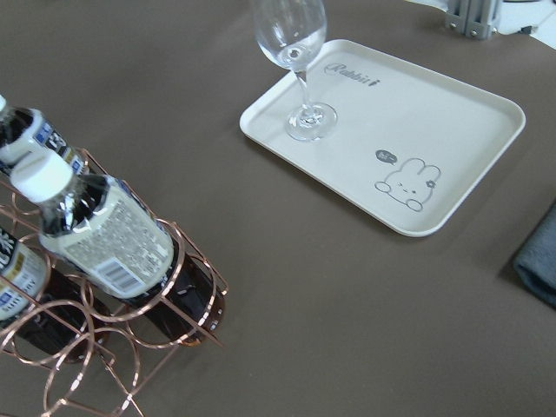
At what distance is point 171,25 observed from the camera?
0.769m

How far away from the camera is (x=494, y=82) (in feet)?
1.677

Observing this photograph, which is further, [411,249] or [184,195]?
[184,195]

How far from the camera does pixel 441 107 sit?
508mm

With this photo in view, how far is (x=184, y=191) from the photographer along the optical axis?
1.732 ft

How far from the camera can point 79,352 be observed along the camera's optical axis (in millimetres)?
386

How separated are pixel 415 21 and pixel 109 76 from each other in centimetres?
52.4

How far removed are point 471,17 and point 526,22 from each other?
0.265 ft

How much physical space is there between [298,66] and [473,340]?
32.3cm

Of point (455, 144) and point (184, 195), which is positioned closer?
point (455, 144)

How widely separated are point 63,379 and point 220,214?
0.242 m

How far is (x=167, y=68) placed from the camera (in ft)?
2.273

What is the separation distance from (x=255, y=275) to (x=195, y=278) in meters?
0.117

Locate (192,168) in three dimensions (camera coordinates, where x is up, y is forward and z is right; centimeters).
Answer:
(5.3, 54.9, -11.8)

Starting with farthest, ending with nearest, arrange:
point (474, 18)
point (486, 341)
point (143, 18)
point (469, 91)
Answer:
point (143, 18), point (474, 18), point (469, 91), point (486, 341)

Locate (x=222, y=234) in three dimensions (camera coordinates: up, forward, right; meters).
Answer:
(-0.033, 0.477, -0.067)

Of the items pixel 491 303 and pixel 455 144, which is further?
pixel 455 144

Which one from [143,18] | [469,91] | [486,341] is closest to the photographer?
[486,341]

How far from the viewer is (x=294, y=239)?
45.2 cm

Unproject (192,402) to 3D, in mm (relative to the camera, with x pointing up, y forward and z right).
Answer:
(-184, 379, -82)

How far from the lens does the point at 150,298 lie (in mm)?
305

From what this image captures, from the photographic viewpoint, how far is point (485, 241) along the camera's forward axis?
0.402 meters

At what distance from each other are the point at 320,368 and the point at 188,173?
30.6 cm
